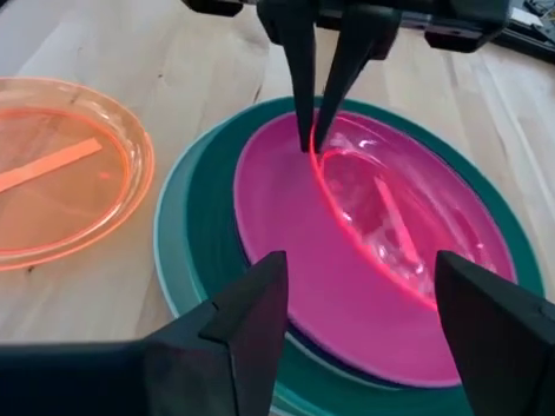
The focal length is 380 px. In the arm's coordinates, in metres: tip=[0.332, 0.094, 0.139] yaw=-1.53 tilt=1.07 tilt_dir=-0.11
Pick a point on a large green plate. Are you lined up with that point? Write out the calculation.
Large green plate: pixel (330, 396)
Spot straight below the gripper: (294, 371)
Error right in the image: about 0.018 m
Error up in the image: about -0.009 m
Image right, in the arm's axes = (cos(yaw), sin(yaw)) = (cos(-1.53), sin(-1.53)) = (0.041, -0.999)
Image up, in the arm's axes = (-sin(yaw), cos(yaw)) = (0.999, 0.041)
Move = error right * image right + error up * image up = 0.018 * (0.041, -0.999) + (-0.009) * (0.999, 0.041) = (-0.008, -0.018) m
Target = tip + move = (0.332, 0.094) + (-0.008, -0.018) = (0.324, 0.076) m
Distance to move = sqrt((-0.008)^2 + (-0.018)^2) = 0.01970 m
Lined up (within 0.02 m)? 0.01970 < 0.02, so yes
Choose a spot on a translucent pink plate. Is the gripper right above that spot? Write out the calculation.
Translucent pink plate: pixel (380, 182)
Spot straight below the gripper: (294, 371)
Error right in the image: about 0.049 m
Error up in the image: about 0.125 m
Image right, in the arm's axes = (cos(yaw), sin(yaw)) = (cos(-1.53), sin(-1.53)) = (0.041, -0.999)
Image up, in the arm's axes = (-sin(yaw), cos(yaw)) = (0.999, 0.041)
Move = error right * image right + error up * image up = 0.049 * (0.041, -0.999) + 0.125 * (0.999, 0.041) = (0.127, -0.044) m
Target = tip + move = (0.332, 0.094) + (0.127, -0.044) = (0.459, 0.050) m
Distance to move = sqrt(0.127^2 + (-0.044)^2) = 0.134 m
Lined up (within 0.02 m)? 0.134 >= 0.02, so no
